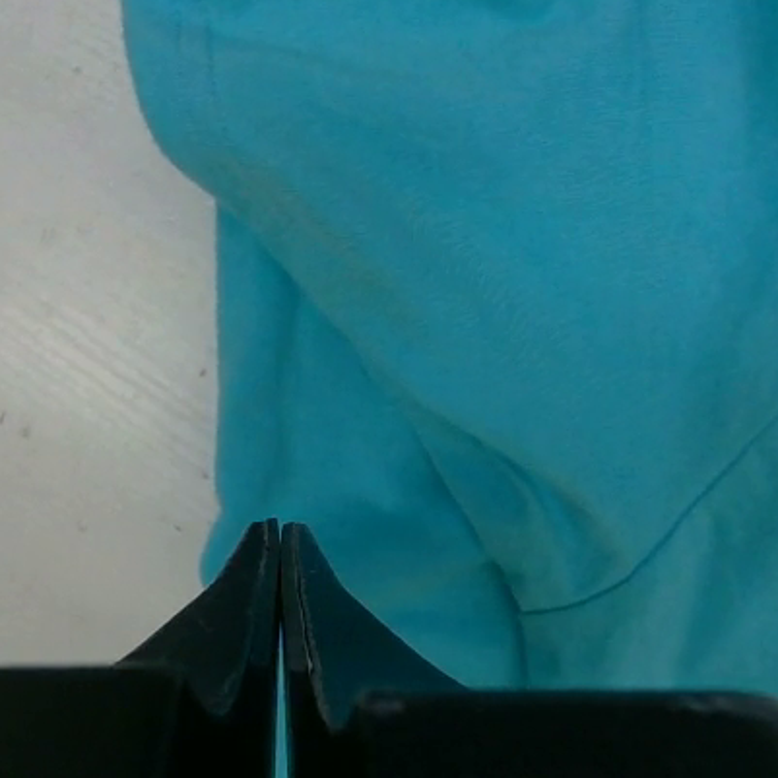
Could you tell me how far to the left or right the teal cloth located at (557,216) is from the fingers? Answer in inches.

2.3 right

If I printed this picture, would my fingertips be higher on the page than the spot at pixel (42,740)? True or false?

true

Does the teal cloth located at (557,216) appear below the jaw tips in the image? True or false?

false

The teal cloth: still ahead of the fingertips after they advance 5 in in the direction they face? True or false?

false

